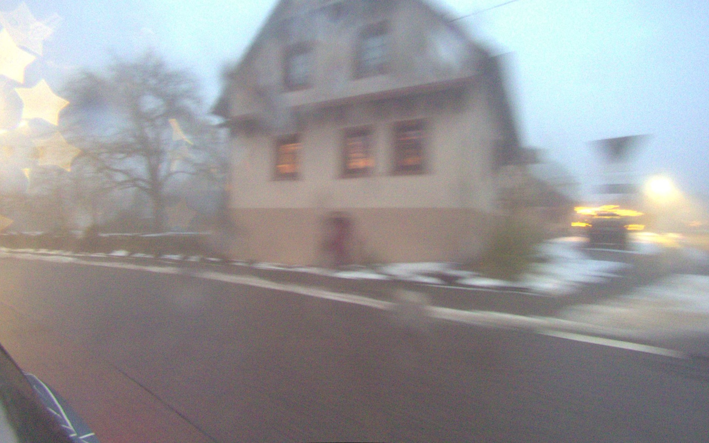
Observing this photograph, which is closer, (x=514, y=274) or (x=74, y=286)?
(x=514, y=274)

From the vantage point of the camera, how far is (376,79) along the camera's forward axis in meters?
1.03

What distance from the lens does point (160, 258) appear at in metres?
14.1

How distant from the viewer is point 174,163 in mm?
21849

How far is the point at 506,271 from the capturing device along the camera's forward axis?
748cm

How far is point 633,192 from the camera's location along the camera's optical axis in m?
7.78

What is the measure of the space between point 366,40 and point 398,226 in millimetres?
9061

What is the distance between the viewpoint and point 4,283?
9.53 meters

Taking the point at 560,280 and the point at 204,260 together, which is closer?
the point at 560,280

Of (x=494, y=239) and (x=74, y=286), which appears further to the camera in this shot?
(x=74, y=286)

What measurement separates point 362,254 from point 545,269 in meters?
4.72

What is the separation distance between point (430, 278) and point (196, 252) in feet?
30.8

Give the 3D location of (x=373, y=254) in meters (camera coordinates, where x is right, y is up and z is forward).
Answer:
(0.63, -0.88, 9.75)

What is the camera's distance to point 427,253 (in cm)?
961

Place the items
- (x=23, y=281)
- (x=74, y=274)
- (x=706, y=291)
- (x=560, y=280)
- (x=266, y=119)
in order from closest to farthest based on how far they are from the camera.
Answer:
(x=266, y=119), (x=706, y=291), (x=560, y=280), (x=23, y=281), (x=74, y=274)

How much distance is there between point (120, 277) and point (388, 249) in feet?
24.4

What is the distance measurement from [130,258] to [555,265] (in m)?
14.8

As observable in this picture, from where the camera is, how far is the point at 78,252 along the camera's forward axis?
16892 mm

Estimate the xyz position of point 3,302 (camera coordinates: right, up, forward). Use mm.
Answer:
(-6703, -1548, 7141)

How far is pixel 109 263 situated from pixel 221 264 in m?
4.60

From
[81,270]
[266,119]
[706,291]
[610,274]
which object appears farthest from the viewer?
[81,270]

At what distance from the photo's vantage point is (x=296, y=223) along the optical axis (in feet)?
37.9

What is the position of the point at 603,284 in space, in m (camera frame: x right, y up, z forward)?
(4.89, -1.20, 7.07)
